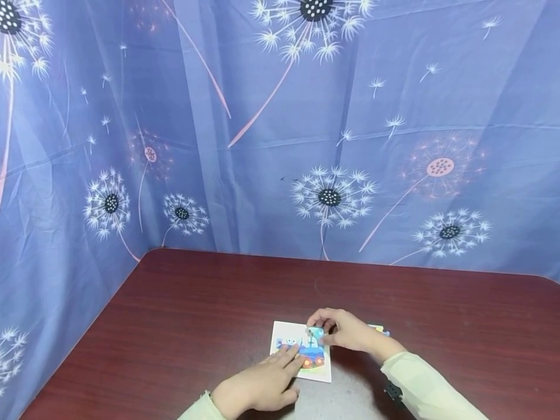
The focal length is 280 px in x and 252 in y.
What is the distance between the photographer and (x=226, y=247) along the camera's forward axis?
0.763 meters

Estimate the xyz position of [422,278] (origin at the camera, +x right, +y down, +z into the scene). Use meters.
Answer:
(0.332, 0.180, 0.707)

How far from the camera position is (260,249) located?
757 millimetres

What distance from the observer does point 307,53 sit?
458 millimetres

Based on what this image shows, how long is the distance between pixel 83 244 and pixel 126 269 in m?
0.204

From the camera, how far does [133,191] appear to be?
2.209 ft

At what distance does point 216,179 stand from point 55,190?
30.8 centimetres

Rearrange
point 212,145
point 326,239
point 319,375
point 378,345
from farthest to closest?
point 326,239, point 212,145, point 319,375, point 378,345

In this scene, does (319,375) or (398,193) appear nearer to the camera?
(319,375)

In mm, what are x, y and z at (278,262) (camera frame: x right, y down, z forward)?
(-4, 158, 762)

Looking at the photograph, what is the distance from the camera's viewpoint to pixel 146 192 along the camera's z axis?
2.322ft

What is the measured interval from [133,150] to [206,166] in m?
0.202

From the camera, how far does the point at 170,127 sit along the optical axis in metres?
0.564

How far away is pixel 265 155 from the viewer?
57.3 cm

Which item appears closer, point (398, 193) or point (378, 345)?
point (378, 345)

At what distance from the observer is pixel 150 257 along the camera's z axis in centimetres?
76.6

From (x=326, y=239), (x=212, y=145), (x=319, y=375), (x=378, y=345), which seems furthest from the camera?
(x=326, y=239)

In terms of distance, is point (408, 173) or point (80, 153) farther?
point (408, 173)

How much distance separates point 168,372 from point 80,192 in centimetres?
41.1

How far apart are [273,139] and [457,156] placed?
33.7cm

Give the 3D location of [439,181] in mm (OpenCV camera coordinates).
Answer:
(306, -62, 588)

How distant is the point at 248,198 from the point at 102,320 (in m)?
0.456

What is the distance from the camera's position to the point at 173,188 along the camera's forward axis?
658 millimetres
